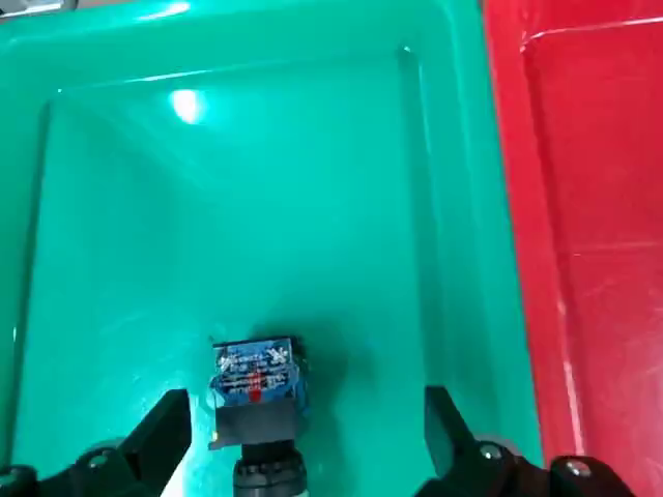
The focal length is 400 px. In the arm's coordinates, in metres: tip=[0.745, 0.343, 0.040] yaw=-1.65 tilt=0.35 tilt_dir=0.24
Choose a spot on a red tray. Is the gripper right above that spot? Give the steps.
Red tray: pixel (578, 62)
Where the gripper would land: (321, 383)
Gap right in the image: about 0.128 m
Gap up in the image: about 0.153 m
Image right, in the arm's axes = (cos(yaw), sin(yaw)) = (cos(-1.65), sin(-1.65)) = (-0.079, -0.997)
Image up, in the arm's axes = (-sin(yaw), cos(yaw)) = (0.997, -0.079)
Move = gap right * image right + gap up * image up = 0.128 * (-0.079, -0.997) + 0.153 * (0.997, -0.079) = (0.142, -0.140) m
New position = tip + move = (0.745, 0.343) + (0.142, -0.140) = (0.887, 0.203) m
Length of the move = sqrt(0.142^2 + (-0.140)^2) = 0.199 m
Lined up (within 0.02 m)? 0.199 >= 0.02, so no
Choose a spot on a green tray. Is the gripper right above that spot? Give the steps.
Green tray: pixel (231, 170)
Where the gripper would land: (321, 383)
Gap right in the image: about -0.048 m
Gap up in the image: about 0.106 m
Image right, in the arm's axes = (cos(yaw), sin(yaw)) = (cos(-1.65), sin(-1.65)) = (-0.079, -0.997)
Image up, in the arm's axes = (-sin(yaw), cos(yaw)) = (0.997, -0.079)
Move = gap right * image right + gap up * image up = -0.048 * (-0.079, -0.997) + 0.106 * (0.997, -0.079) = (0.109, 0.039) m
New position = tip + move = (0.745, 0.343) + (0.109, 0.039) = (0.854, 0.382) m
Length of the move = sqrt(0.109^2 + 0.039^2) = 0.116 m
Lined up (within 0.02 m)? 0.116 >= 0.02, so no
